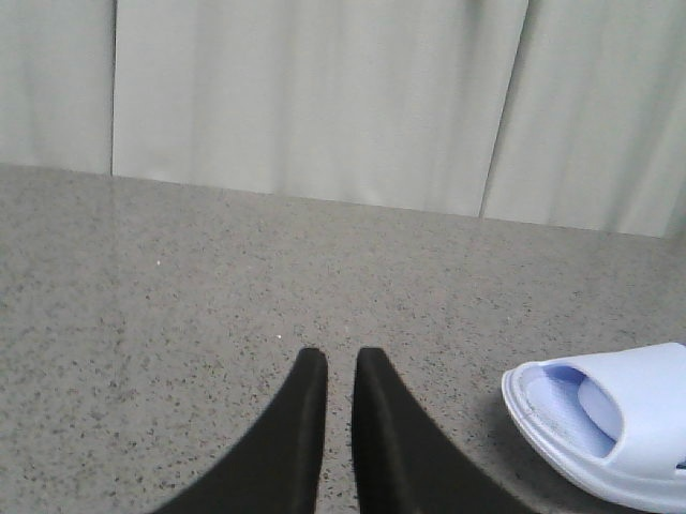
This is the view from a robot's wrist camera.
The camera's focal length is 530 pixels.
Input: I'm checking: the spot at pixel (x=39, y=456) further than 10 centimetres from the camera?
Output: yes
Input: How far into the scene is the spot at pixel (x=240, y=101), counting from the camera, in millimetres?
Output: 570
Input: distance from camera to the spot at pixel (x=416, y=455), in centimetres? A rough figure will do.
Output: 7
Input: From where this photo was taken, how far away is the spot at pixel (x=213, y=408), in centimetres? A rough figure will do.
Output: 30
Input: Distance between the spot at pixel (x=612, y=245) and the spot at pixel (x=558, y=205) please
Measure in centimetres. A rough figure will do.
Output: 8
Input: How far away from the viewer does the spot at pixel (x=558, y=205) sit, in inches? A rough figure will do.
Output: 27
